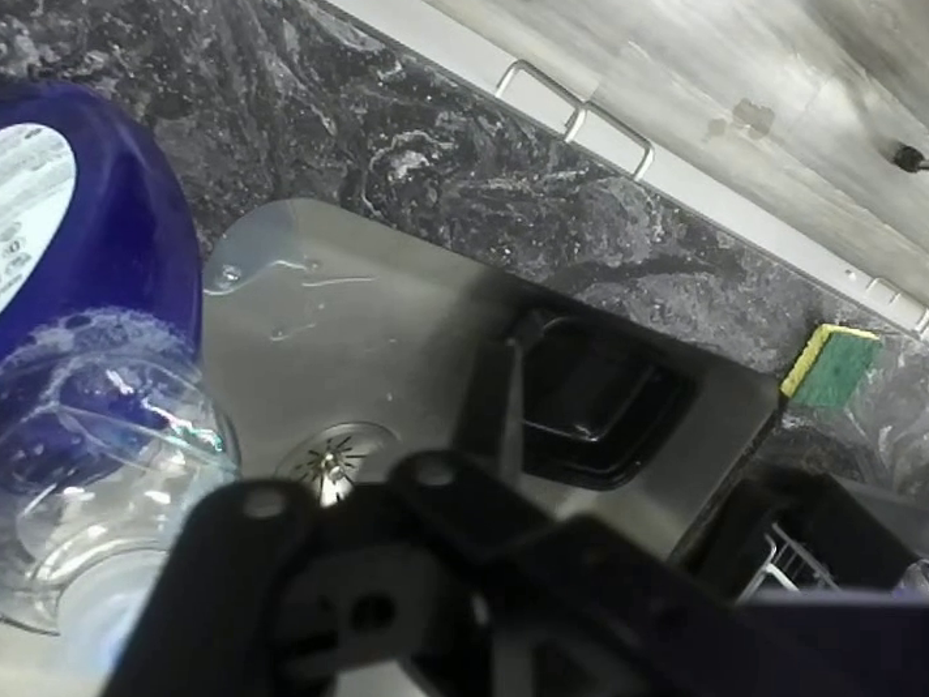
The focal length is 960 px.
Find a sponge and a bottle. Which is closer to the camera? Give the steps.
Sponge: pixel (833, 364), depth ≈ 84.0 cm
Bottle: pixel (50, 283), depth ≈ 28.3 cm
Comparison: 28.3 < 84.0
Closer: bottle
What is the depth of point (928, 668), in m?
0.087
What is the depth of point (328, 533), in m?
0.111
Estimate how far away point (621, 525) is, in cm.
97.3
